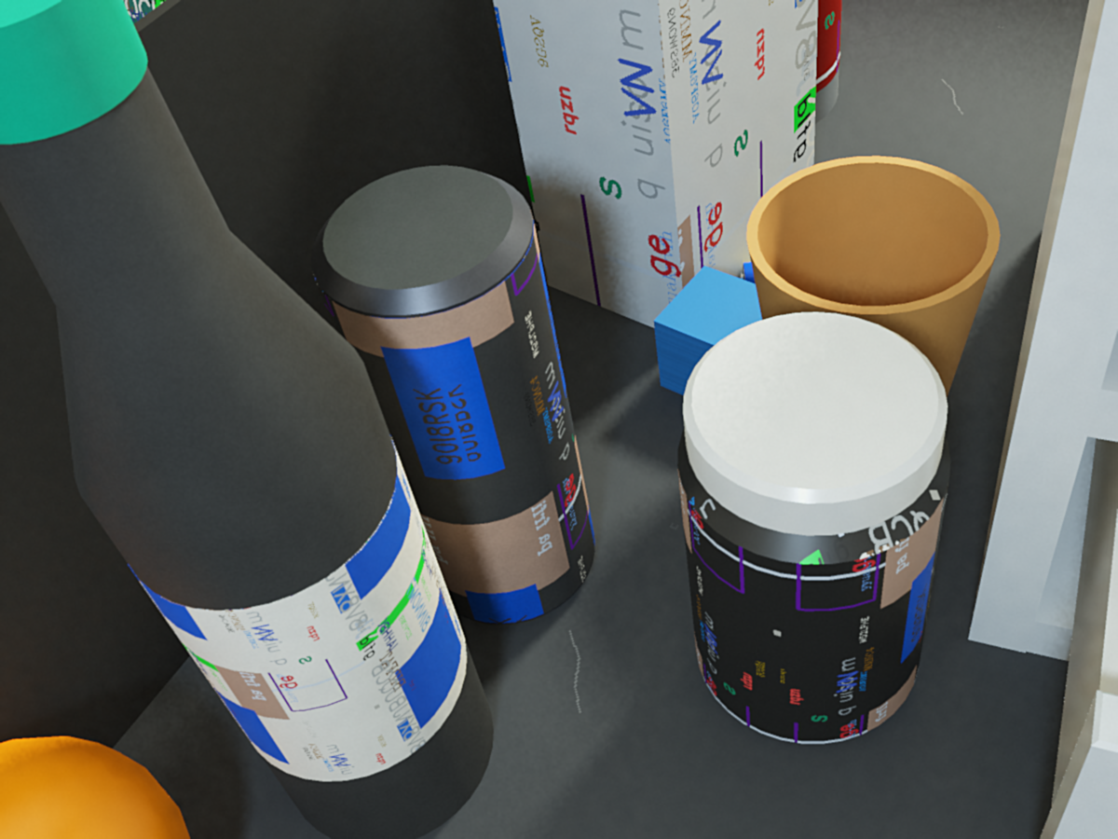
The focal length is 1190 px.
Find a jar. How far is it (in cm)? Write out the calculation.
Pixel: (812, 520)
Edge pixels: (684, 528), (940, 528)
Span in pixels = 940 − 684 = 256 px
True span ≈ 5.7 cm
Depth = focal length × true span / span in pixels = 1190 × 5.7 / 256 = 26.5 cm
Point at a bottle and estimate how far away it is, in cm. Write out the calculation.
Pixel: (234, 445)
Edge pixels: (86, 502), (339, 334)
Span in pixels = √((339 − 86)² + (502 − 334)²) = 304 px
True span ≈ 5.7 cm
Depth = focal length × true span / span in pixels = 1190 × 5.7 / 304 = 22.3 cm
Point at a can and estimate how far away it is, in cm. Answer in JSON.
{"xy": [466, 380], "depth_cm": 28.0}
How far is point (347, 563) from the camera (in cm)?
23.9
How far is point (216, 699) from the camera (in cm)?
35.6
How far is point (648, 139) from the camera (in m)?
0.37
